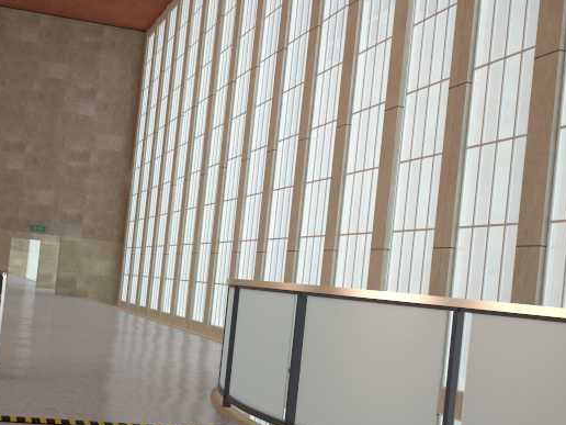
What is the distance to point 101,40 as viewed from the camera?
204ft

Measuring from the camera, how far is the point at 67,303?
46.8 meters

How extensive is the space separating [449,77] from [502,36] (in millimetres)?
2141

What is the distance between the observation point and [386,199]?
23.8 metres

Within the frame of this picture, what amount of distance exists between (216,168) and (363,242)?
17.0 metres

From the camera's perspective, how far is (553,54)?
17.8m

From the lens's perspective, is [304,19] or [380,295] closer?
[380,295]

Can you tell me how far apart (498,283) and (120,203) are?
4568cm

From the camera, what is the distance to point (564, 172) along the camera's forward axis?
56.4ft

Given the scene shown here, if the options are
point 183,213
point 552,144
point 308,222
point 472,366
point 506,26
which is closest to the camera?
point 472,366

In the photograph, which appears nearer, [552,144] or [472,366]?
[472,366]

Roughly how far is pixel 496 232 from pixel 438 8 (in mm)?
6370

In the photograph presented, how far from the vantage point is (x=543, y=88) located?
1791 centimetres

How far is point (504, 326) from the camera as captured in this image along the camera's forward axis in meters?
8.64

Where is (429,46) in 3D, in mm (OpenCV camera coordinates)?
(3412, -3852, 23026)

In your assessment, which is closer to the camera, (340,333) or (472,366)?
(472,366)

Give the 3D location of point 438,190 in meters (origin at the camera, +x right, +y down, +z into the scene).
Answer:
(3.43, -0.47, 21.65)

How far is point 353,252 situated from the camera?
84.7 feet

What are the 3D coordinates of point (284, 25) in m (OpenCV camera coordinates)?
(0.05, -6.40, 33.84)

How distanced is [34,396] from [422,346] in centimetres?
551

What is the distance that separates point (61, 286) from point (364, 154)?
38.8 meters

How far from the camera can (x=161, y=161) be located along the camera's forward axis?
52.6 metres

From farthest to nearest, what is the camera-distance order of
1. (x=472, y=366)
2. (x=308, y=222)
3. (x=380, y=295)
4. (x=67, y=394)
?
(x=308, y=222)
(x=67, y=394)
(x=380, y=295)
(x=472, y=366)
